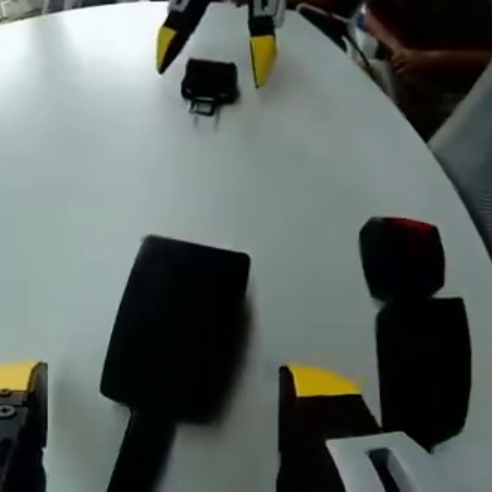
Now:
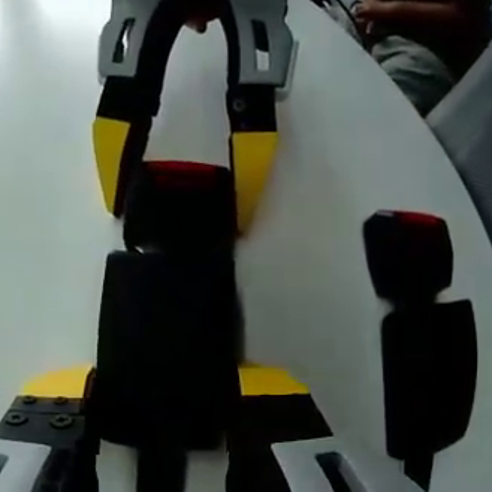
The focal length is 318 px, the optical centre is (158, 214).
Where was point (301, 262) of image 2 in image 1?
[300, 263]
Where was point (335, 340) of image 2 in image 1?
[332, 334]
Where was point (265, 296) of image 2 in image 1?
[266, 291]
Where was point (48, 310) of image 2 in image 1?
[69, 295]
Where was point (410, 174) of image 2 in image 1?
[408, 190]
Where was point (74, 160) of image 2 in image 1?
[99, 170]
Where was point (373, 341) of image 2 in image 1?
[368, 337]
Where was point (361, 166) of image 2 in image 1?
[360, 183]
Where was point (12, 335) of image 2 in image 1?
[33, 317]
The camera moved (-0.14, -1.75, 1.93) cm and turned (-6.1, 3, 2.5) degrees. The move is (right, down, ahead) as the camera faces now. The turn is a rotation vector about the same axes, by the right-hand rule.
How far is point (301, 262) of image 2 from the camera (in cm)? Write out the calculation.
In image 1: (300, 263)
Lens distortion: too large to triangulate
Depth ≈ 14.7 cm
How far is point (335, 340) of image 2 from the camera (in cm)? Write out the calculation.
In image 1: (332, 334)
Lens distortion: too large to triangulate
Depth ≈ 12.4 cm
